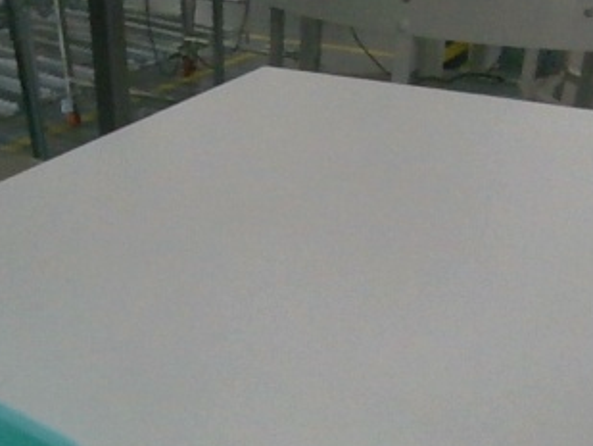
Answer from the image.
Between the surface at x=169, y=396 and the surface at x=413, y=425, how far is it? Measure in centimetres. 11.8 centimetres
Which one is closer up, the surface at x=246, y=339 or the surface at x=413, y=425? the surface at x=413, y=425
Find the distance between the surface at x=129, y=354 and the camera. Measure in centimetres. 40.2 centimetres
